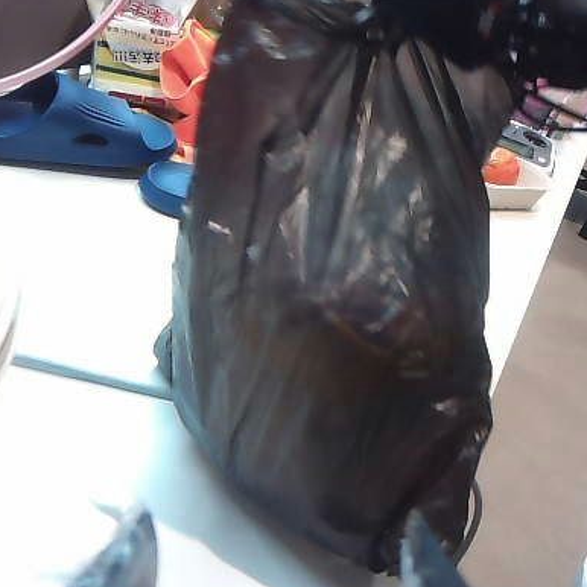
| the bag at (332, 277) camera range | 0.38m. |
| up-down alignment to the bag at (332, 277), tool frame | 0.11m down. |
